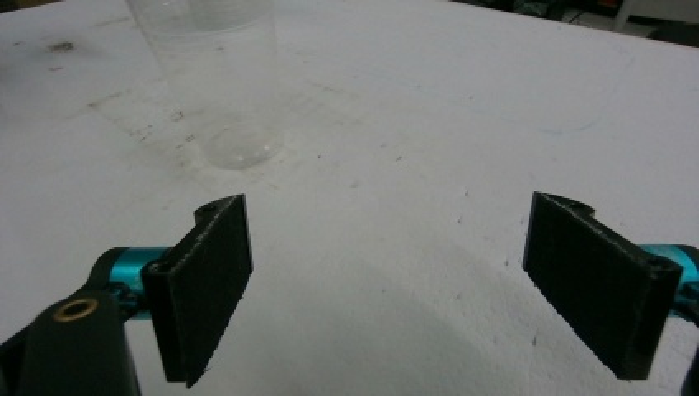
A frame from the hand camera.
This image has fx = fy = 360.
depth to the point at <267, 182> - 19.0 centimetres.
distant one of the point at <556, 271>, the point at <614, 51> - The point at <614, 51>.
the point at <262, 86> depth value - 18.2 centimetres.
the point at <628, 266> z-depth - 6.6 centimetres.
less depth (the point at <436, 144> vs the point at <483, 258>) - The point at <483, 258>.
